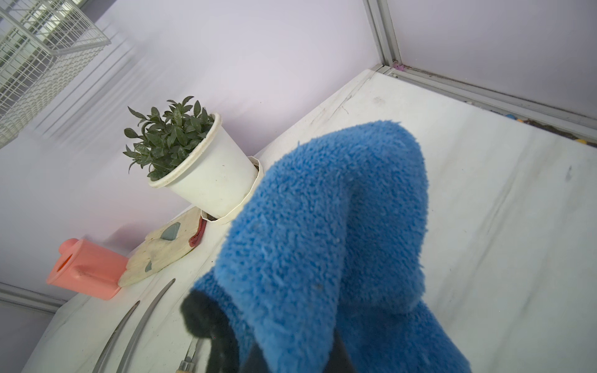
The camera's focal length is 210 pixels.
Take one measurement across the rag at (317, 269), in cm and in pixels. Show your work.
Physical span ≈ 9.0 cm
Edge pixels: (184, 299), (421, 247)
Span in pixels = √((421 − 184)² + (299 − 247)²) = 243 px
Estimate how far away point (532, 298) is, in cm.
15.0
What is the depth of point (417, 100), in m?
0.335
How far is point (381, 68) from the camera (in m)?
0.480
